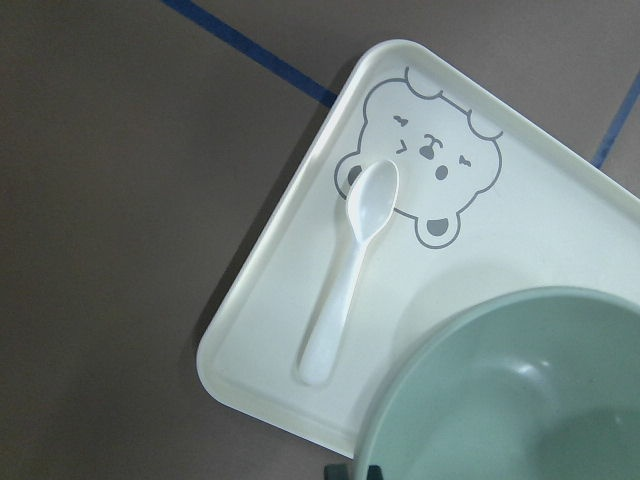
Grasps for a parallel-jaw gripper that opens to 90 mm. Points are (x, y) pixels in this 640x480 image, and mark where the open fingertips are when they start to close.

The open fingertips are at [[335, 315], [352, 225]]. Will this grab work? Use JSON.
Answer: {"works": false, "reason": "too_narrow"}

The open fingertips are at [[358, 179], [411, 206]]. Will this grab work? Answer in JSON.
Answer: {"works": false, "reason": "finger_hits_object"}

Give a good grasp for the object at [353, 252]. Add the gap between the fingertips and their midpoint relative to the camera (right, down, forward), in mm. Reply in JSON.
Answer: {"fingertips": [[299, 264], [386, 277]], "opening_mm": 63, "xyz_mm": [16, 19, 318]}

